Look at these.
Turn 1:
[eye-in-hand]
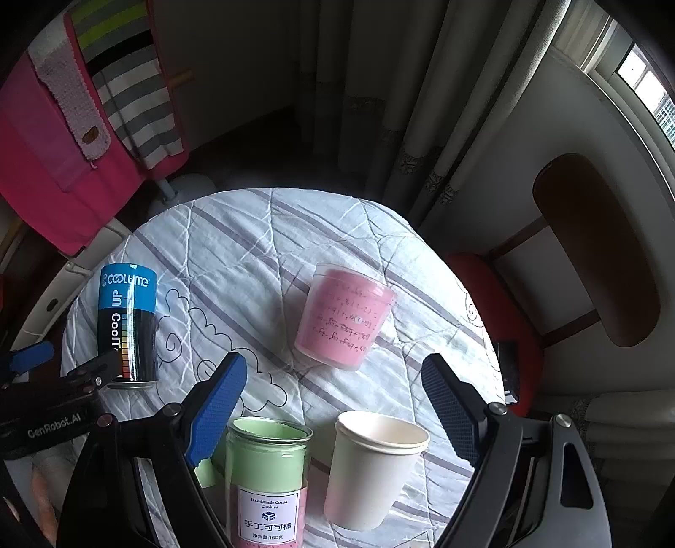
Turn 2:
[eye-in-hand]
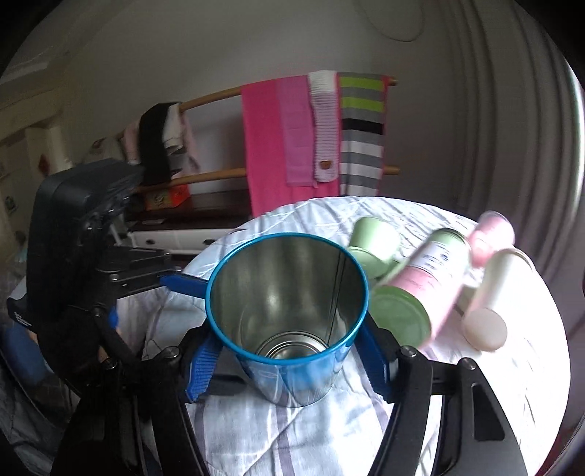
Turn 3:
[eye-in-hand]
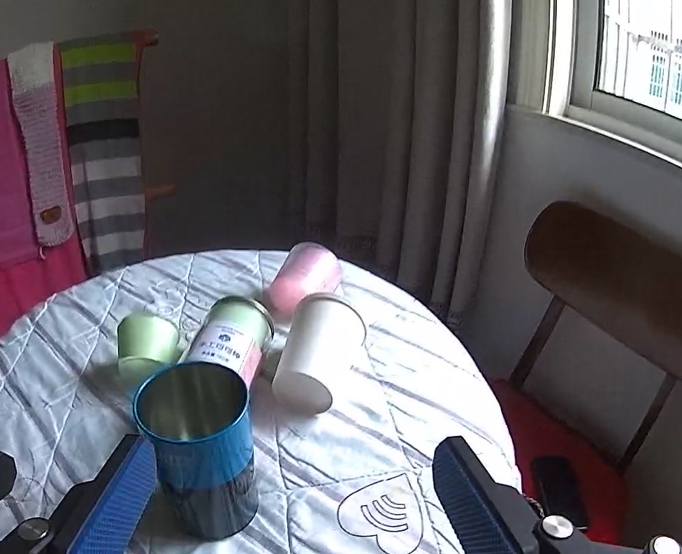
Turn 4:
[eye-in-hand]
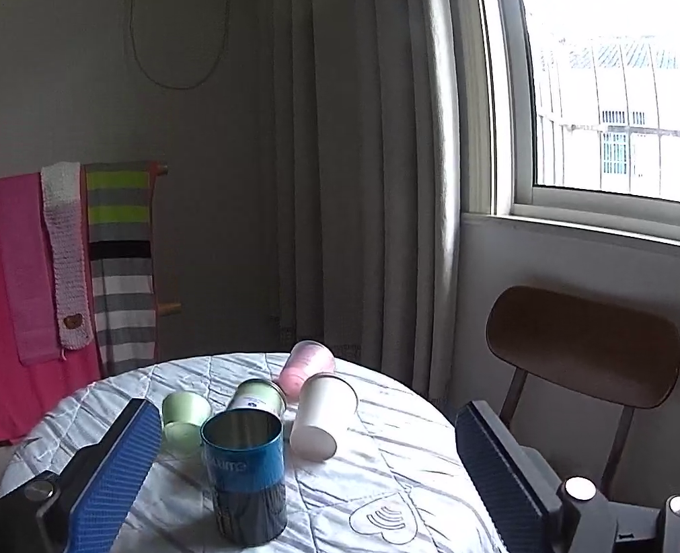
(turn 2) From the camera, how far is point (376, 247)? The z-distance from the camera to point (376, 247) is 22.1 centimetres.
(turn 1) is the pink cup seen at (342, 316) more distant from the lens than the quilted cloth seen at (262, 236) no
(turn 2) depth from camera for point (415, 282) Point (415, 282) has a depth from the camera of 14.4 centimetres.
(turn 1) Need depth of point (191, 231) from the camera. From where the picture was taken, point (191, 231) is about 25.1 centimetres away.
